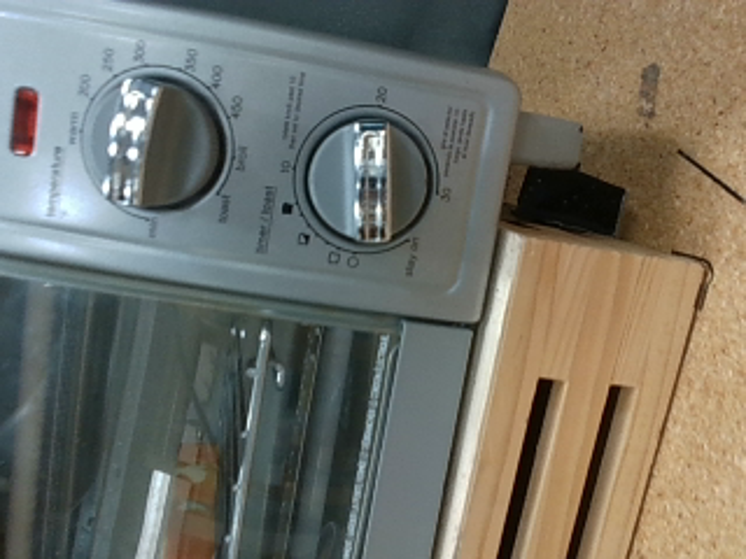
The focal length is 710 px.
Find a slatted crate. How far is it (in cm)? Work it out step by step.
Position in the image: (576, 415)
Opposite edges: (470, 386), (664, 429)
Size in the image = √((664 - 470)² + (429 - 386)²) = 199 px
Physical size ≈ 6.9 cm
Depth = focal length × physical size / size in the image = 710 × 6.9 / 199 = 24.6 cm
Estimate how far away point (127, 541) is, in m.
0.238
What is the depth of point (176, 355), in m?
0.226
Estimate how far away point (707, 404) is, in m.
0.224
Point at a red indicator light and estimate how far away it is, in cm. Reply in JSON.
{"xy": [24, 124], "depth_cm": 20.6}
